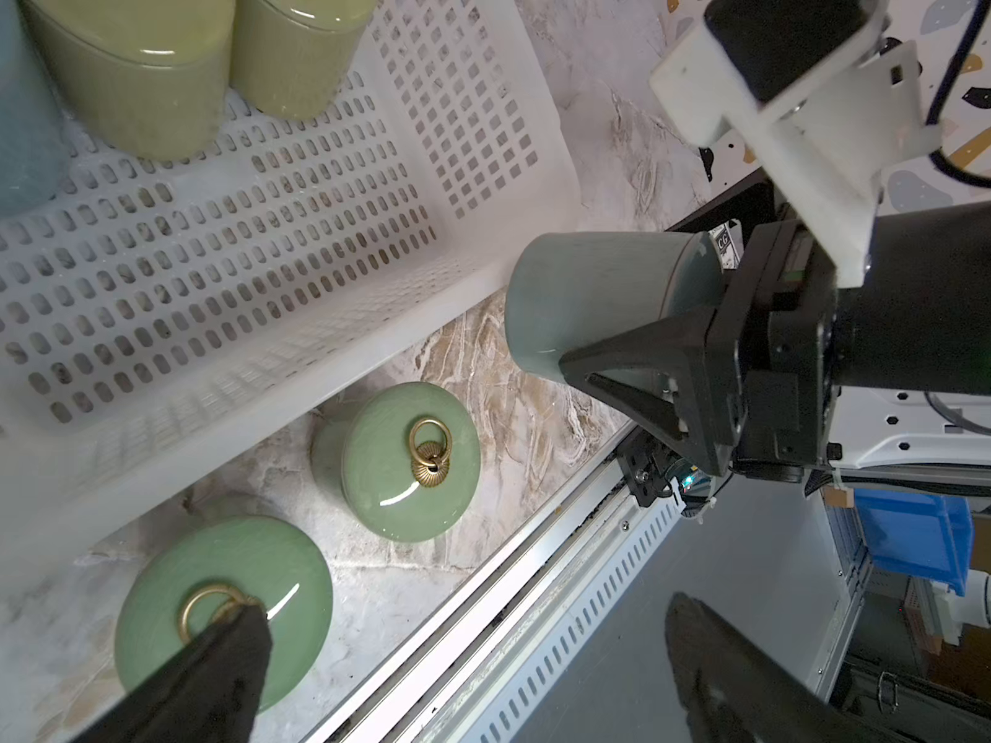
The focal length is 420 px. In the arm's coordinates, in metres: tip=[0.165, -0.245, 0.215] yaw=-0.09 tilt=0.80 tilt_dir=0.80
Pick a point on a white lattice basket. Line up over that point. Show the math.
White lattice basket: at (113, 334)
Where the gripper would land: (295, 505)
Offset right in the image ≈ -0.096 m
Offset up in the image ≈ 0.091 m
Image right, in the arm's axes = (cos(yaw), sin(yaw)) = (cos(-0.09), sin(-0.09)) = (0.996, -0.090)
Image up, in the arm's axes = (-sin(yaw), cos(yaw)) = (0.090, 0.996)
Move = offset right * image right + offset up * image up = -0.096 * (0.996, -0.090) + 0.091 * (0.090, 0.996) = (-0.087, 0.099) m
Target = tip + move = (0.165, -0.245) + (-0.087, 0.099) = (0.078, -0.146) m
Distance to move = sqrt((-0.087)^2 + 0.099^2) = 0.132 m
Lined up before moving (within 0.02 m)? 0.132 >= 0.02, so no
